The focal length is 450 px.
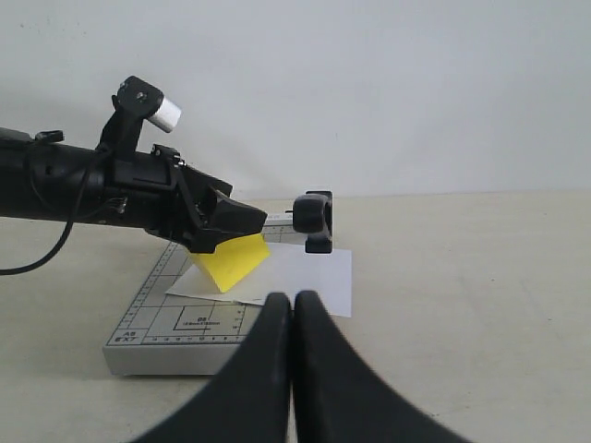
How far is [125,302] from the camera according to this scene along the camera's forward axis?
511 millimetres

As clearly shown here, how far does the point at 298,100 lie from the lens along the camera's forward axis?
65.4 cm

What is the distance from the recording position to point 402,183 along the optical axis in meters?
0.697

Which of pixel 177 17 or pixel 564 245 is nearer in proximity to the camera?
pixel 564 245

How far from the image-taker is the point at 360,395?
71mm

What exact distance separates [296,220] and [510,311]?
0.954ft

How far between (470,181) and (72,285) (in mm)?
563

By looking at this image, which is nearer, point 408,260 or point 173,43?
point 408,260

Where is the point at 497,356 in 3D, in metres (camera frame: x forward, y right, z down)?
(0.391, 0.173, 0.131)

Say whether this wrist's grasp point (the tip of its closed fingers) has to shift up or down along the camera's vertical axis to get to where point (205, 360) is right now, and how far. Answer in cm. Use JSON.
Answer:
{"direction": "down", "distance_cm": 10.1}

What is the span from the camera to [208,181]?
391 mm

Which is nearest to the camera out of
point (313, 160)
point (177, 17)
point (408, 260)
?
point (408, 260)

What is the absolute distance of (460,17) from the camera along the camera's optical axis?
584 mm

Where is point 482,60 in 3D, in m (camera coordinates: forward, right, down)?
(0.605, 0.248, -0.187)

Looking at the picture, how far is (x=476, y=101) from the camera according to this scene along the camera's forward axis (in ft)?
2.065

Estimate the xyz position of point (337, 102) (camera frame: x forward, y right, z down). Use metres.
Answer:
(0.650, 0.062, -0.142)

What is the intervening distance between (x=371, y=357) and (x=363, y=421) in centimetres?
36.0

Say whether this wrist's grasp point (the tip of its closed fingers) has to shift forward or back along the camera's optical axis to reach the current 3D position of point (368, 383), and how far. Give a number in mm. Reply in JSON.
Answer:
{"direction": "back", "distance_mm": 45}

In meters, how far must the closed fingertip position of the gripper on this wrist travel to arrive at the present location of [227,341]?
0.280

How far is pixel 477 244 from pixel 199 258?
34.0 cm

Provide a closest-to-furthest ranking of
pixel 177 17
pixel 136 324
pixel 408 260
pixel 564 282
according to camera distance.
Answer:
1. pixel 136 324
2. pixel 564 282
3. pixel 408 260
4. pixel 177 17

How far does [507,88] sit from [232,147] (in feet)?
1.301

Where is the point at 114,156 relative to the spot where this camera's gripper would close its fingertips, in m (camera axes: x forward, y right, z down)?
(0.222, -0.134, -0.066)

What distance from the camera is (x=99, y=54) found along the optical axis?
65.5 cm

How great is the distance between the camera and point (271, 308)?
10.4cm

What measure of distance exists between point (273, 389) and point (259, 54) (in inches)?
23.87
